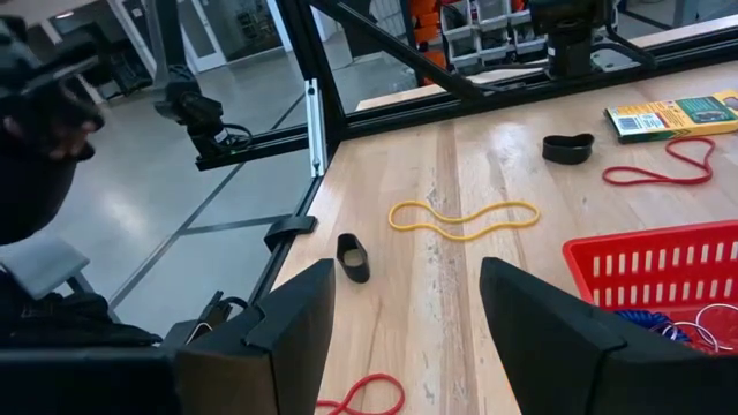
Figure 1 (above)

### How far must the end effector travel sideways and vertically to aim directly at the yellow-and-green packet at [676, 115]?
31.0 centimeters to the right, 1.1 centimeters up

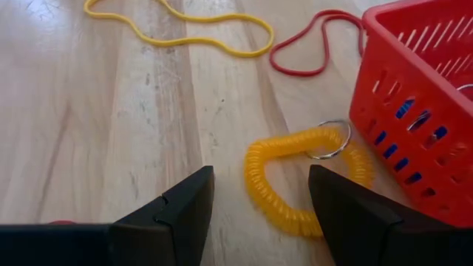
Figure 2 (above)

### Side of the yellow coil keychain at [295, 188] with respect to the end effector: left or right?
right

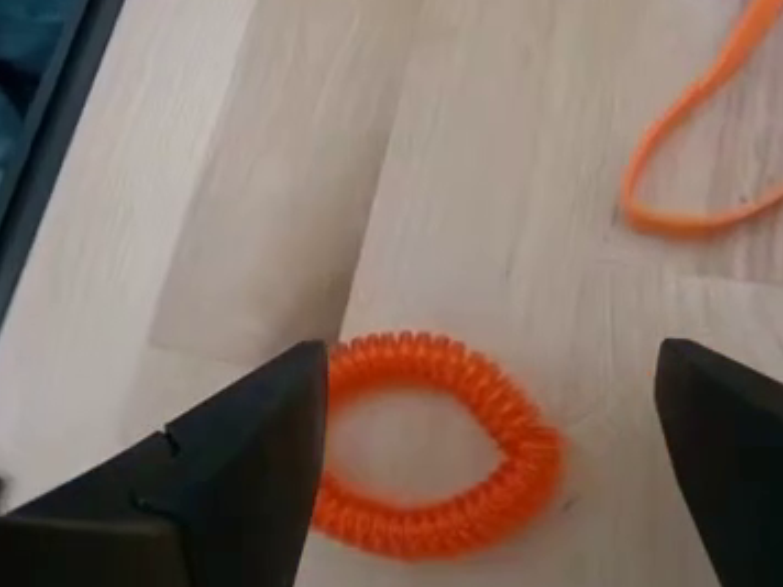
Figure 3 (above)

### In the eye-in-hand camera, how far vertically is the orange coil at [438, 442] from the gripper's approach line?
2.7 centimeters down

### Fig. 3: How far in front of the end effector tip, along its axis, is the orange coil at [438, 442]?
1.7 centimeters

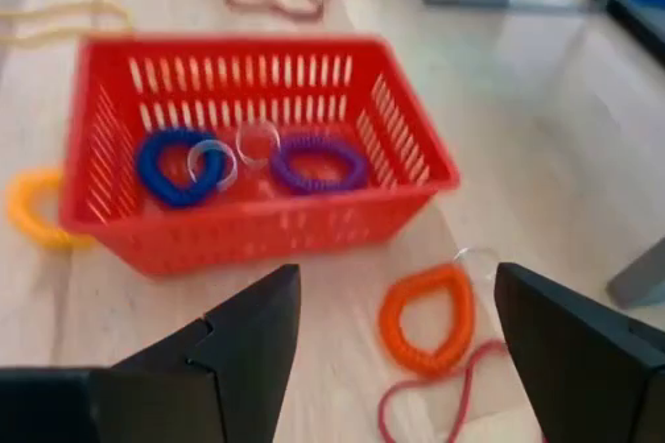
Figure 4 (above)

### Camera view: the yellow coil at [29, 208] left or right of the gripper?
left

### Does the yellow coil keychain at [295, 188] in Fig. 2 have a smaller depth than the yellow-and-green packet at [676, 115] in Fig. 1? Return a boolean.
true

